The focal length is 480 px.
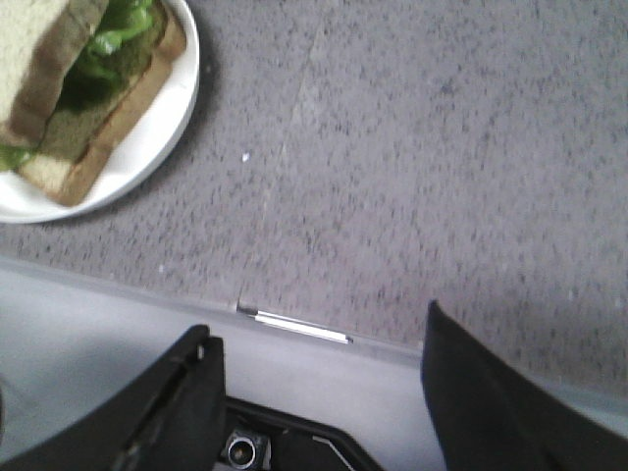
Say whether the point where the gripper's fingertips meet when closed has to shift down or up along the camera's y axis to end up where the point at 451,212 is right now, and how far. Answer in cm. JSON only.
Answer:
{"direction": "up", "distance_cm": 3.8}

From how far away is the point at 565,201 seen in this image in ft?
0.80

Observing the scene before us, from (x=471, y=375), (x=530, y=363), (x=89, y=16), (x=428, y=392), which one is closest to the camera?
(x=471, y=375)

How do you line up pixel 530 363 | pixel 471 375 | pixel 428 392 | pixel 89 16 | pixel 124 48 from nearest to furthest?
1. pixel 471 375
2. pixel 428 392
3. pixel 530 363
4. pixel 89 16
5. pixel 124 48

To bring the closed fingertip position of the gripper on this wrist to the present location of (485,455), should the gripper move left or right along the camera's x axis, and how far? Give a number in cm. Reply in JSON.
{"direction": "right", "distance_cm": 2.5}

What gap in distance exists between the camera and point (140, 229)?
0.28 m

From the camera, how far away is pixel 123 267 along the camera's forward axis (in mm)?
273

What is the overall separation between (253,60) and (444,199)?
14.5 cm

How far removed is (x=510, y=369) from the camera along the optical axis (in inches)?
3.44

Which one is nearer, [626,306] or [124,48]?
[626,306]

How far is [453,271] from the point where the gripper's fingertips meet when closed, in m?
0.14

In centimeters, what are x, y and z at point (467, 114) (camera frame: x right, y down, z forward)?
(8.6, -6.0, 26.5)

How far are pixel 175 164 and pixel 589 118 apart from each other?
8.99 inches

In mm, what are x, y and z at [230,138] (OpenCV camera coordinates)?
(-48, -50, 286)

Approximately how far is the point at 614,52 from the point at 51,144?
314 millimetres

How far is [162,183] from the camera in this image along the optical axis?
0.933ft

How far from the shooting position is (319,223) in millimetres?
261

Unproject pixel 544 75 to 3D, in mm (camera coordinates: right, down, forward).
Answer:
(127, -81, 265)

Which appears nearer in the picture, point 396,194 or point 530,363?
point 530,363

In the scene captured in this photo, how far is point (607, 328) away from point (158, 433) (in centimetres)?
21.7

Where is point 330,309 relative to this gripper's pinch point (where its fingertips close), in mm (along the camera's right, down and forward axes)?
(7, 12, 130)

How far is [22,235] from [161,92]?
11.9 cm

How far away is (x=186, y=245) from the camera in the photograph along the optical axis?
270 millimetres

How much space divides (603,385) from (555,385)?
2.0cm

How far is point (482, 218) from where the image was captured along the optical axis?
247 millimetres

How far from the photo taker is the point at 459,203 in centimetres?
25.1

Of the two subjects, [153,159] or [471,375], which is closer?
[471,375]
